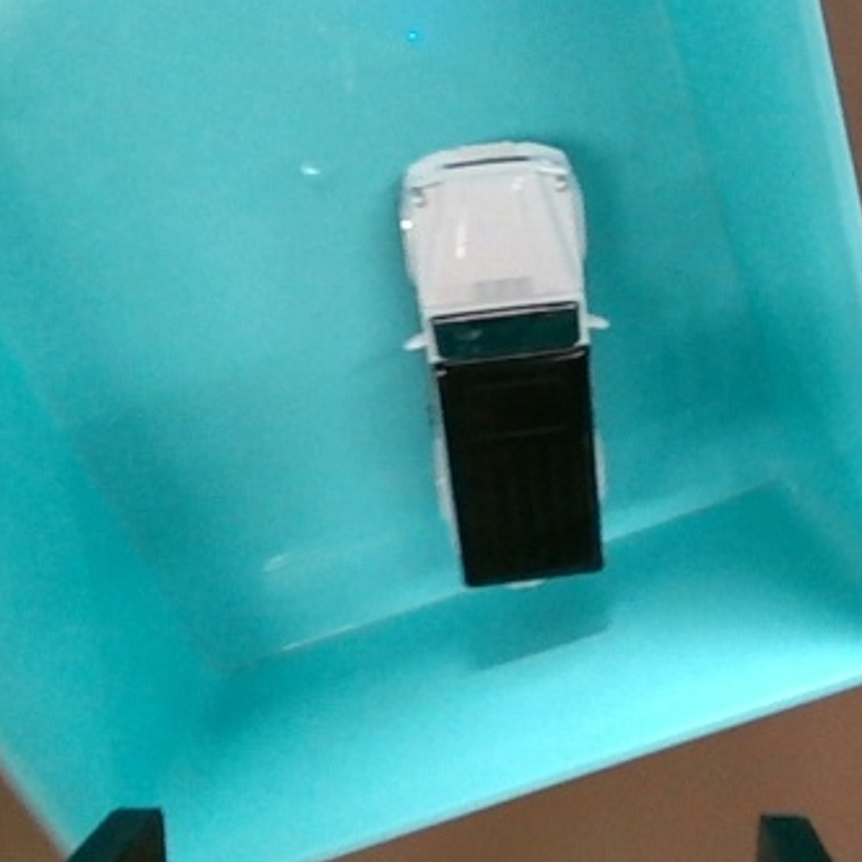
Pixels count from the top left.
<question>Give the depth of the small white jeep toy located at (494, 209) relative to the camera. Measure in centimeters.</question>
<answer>28.0 centimeters</answer>
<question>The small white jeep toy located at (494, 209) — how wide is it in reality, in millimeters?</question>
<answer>43 millimeters</answer>
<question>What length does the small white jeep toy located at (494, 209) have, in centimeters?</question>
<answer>12.9 centimeters</answer>
